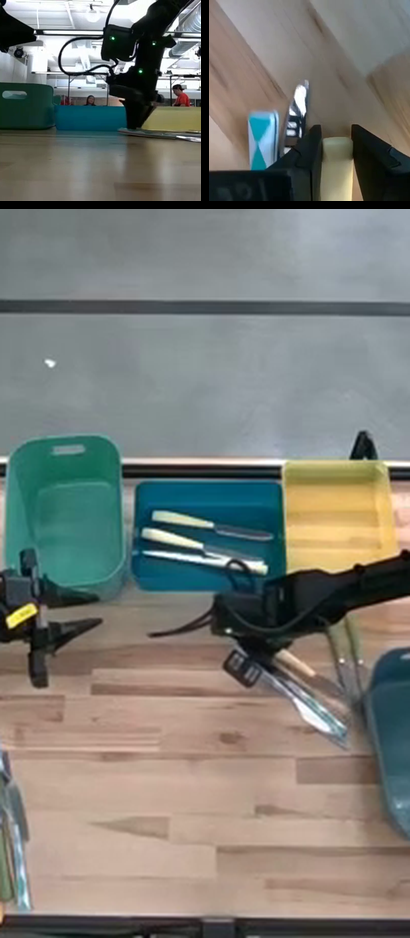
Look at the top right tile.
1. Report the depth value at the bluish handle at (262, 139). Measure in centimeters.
Around 10.7 cm
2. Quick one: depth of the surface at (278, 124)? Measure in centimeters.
Around 11.2 cm
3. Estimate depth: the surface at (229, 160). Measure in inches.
Around 4.5 in
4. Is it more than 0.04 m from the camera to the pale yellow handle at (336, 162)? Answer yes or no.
Yes
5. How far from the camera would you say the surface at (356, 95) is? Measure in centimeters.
Around 11.0 cm
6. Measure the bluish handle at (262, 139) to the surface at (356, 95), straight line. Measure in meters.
Around 0.061 m
